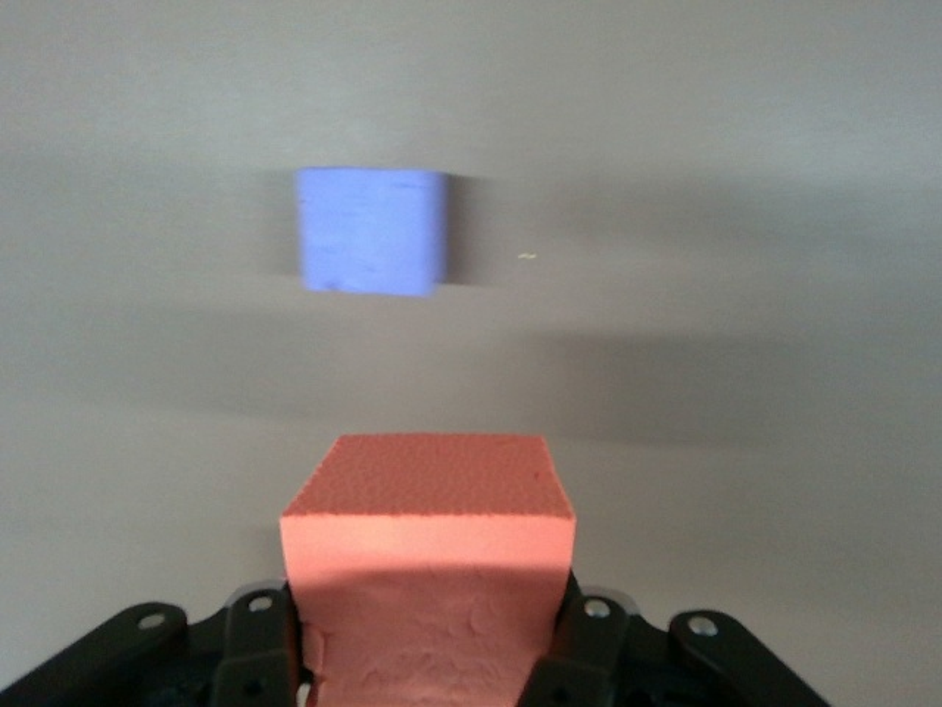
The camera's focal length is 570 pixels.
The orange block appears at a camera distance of 11.7 cm.
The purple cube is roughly 5.8 cm across.
